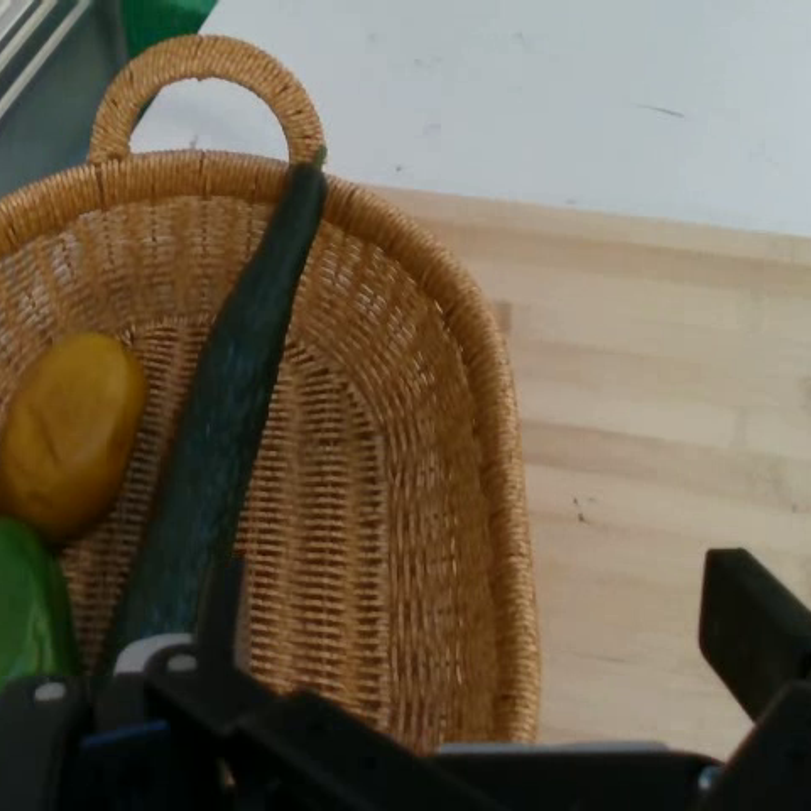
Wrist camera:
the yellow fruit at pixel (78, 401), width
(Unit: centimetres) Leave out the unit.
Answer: 5.1
